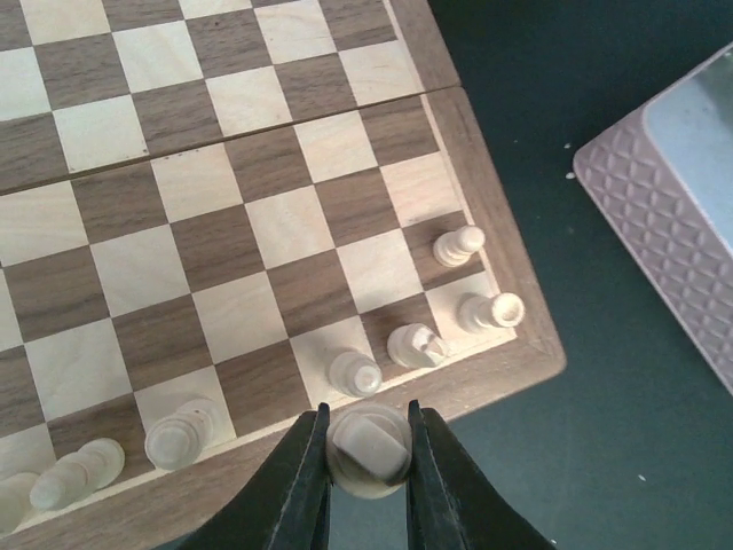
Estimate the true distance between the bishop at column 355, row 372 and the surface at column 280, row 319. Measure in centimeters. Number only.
5
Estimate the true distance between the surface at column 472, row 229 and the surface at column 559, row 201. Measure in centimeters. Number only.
10
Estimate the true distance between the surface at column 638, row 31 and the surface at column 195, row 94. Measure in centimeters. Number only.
27
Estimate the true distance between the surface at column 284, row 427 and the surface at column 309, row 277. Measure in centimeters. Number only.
6
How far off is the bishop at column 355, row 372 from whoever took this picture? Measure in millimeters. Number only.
145
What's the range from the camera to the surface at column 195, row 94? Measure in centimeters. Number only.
19
